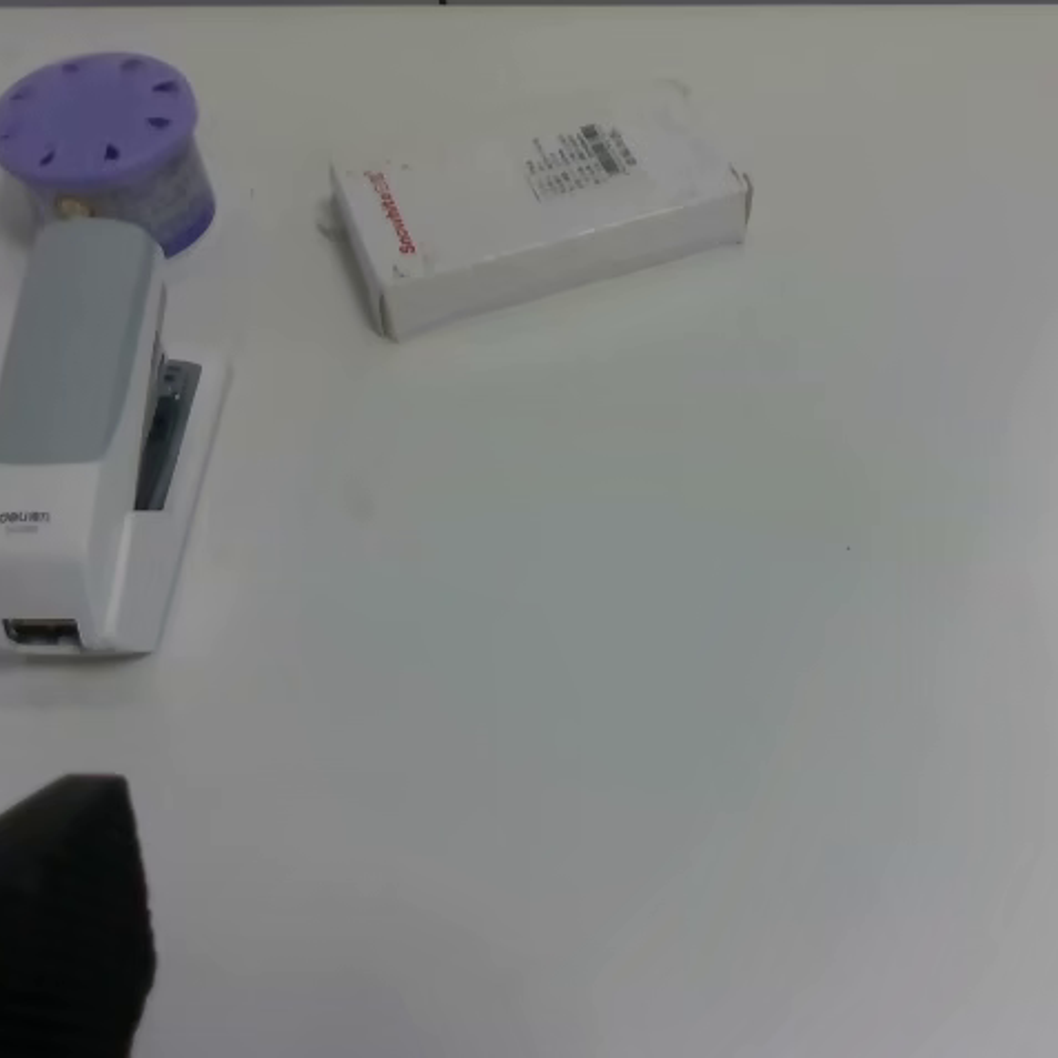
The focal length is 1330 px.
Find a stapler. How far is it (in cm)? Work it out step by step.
Location: (103, 420)
Endpoints: (48, 656), (147, 235)
Apparent span = √((147 - 48)² + (656 - 235)²) = 432 px
True span ≈ 13.6 cm
Depth = focal length × true span / apparent span = 1330 × 13.6 / 432 = 41.9 cm
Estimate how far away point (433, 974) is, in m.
0.368
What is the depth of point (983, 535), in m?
0.457
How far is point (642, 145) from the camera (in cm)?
53.3
